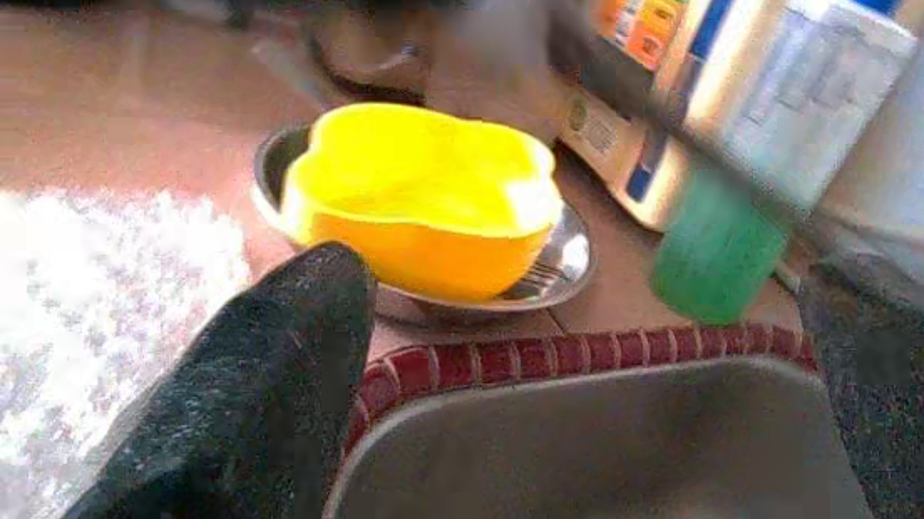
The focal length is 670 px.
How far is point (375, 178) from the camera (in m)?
0.308
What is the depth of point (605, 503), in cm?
38.9
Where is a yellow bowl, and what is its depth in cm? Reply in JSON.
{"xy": [447, 201], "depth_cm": 32.6}
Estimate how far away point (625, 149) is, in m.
0.411
